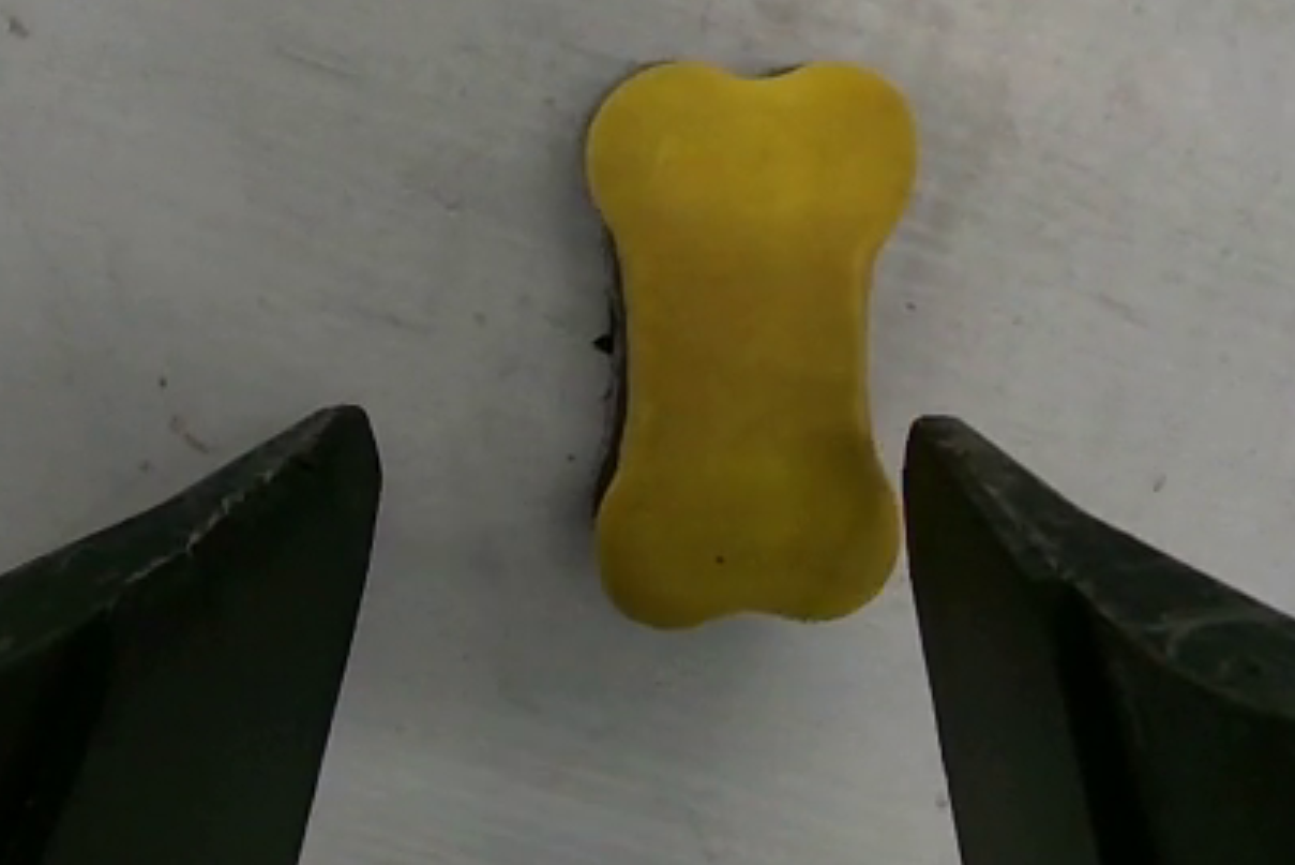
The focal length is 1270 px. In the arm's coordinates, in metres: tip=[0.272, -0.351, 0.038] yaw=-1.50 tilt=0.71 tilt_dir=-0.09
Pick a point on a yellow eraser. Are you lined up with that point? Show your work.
Yellow eraser: pixel (750, 197)
Going straight down, the gripper lands at: (628, 421)
Offset right in the picture ≈ 0.014 m
Offset up in the picture ≈ 0.028 m
Picture right, in the arm's axes = (cos(yaw), sin(yaw)) = (cos(-1.50), sin(-1.50)) = (0.071, -0.997)
Picture up, in the arm's axes = (-sin(yaw), cos(yaw)) = (0.997, 0.071)
Move = offset right × picture right + offset up × picture up = 0.014 × (0.071, -0.997) + 0.028 × (0.997, 0.071) = (0.029, -0.012) m
Target = tip + move = (0.272, -0.351) + (0.029, -0.012) = (0.301, -0.363) m
Distance to move = √(0.029² + (-0.012)²) = 0.031 m
Lined up (within 0.02 m)? 0.031 ≥ 0.02, so no
